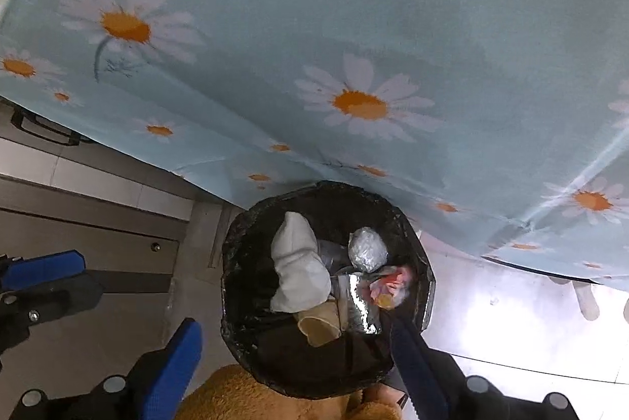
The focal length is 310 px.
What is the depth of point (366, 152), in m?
0.171
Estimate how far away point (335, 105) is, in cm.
12.3
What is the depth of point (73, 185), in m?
0.647
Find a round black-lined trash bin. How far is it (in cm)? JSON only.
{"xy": [246, 263], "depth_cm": 39.6}
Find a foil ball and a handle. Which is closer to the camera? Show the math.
Foil ball: at (366, 249), depth ~ 38.0 cm
Handle: at (44, 131), depth ~ 30.8 cm
Compare the depths: 30.8 < 38.0
Answer: handle
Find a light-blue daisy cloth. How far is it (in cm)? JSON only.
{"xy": [374, 34], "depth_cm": 7.0}
